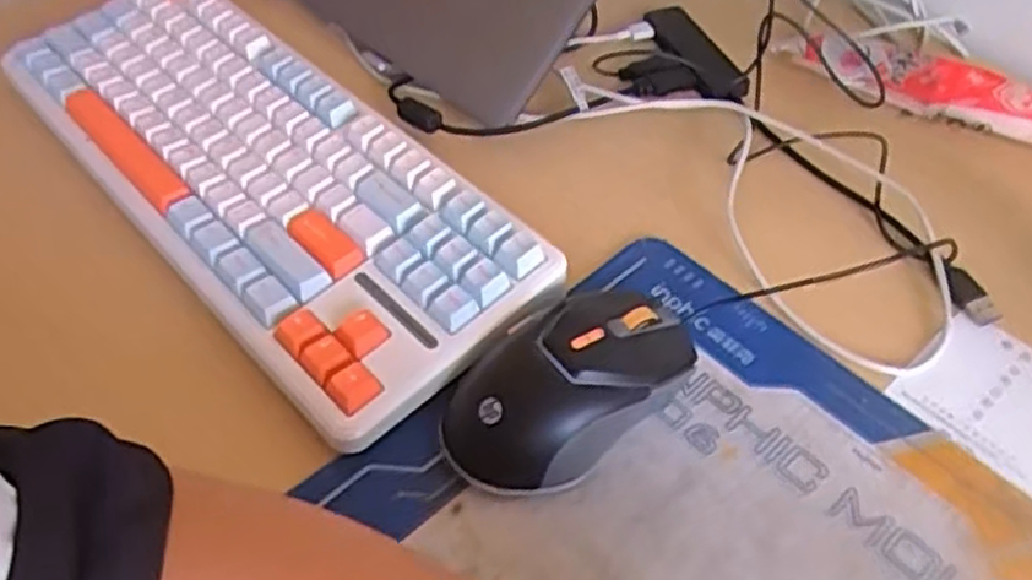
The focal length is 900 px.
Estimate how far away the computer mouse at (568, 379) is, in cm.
38.5
